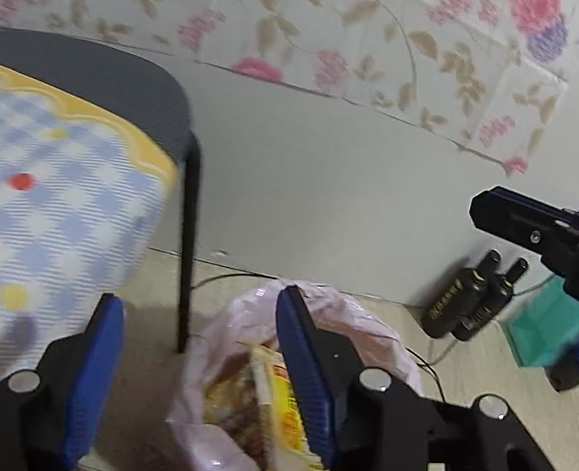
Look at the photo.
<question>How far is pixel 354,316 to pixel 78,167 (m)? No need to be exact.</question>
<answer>0.36 m</answer>
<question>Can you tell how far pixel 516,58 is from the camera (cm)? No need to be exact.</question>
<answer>53 cm</answer>
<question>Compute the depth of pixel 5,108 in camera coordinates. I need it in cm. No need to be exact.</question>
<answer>25 cm</answer>
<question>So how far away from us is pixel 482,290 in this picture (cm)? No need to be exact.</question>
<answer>79 cm</answer>
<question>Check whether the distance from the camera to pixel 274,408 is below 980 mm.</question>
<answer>yes</answer>
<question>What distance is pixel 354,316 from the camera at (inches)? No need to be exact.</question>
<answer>19 in</answer>
